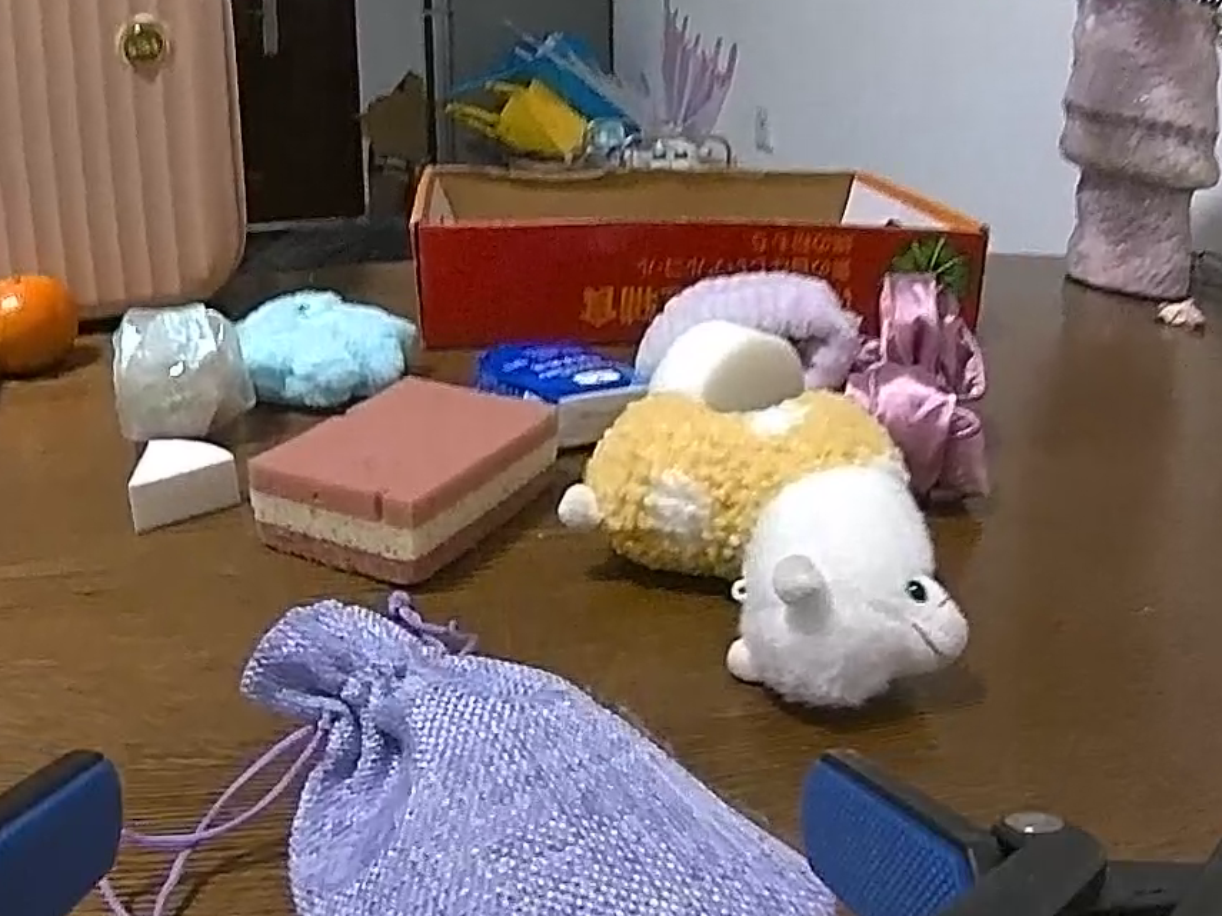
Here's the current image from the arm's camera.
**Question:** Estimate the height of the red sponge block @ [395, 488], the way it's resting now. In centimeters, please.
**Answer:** 3.3

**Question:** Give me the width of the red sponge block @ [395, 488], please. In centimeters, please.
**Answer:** 11.2

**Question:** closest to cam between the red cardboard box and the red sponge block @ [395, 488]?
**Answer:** red sponge block

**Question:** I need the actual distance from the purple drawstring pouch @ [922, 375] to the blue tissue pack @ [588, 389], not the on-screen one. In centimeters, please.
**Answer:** 13.7

